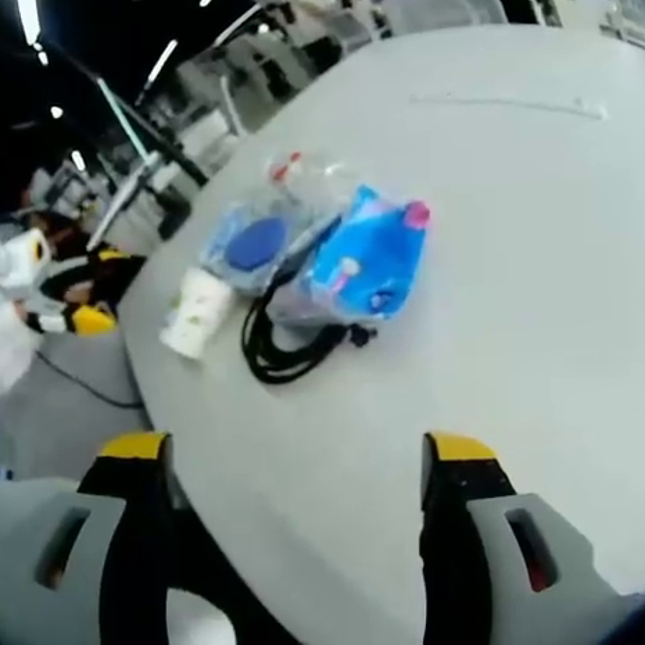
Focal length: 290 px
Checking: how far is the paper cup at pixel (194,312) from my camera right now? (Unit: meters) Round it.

~0.28 meters.

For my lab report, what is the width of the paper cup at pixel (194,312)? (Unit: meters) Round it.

~0.05 meters.

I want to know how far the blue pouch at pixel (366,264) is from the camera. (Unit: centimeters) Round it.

~21 centimeters.

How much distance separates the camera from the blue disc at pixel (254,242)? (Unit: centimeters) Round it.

~33 centimeters.

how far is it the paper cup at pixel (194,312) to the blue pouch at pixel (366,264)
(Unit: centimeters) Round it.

~17 centimeters.

